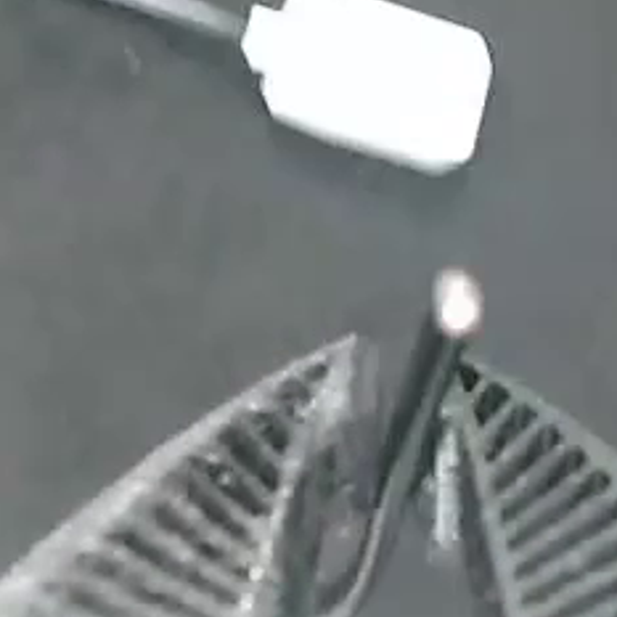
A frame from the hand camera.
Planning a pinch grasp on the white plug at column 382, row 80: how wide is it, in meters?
0.036 m
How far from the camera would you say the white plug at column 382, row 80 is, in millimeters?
293 mm
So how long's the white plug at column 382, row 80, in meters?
0.063 m
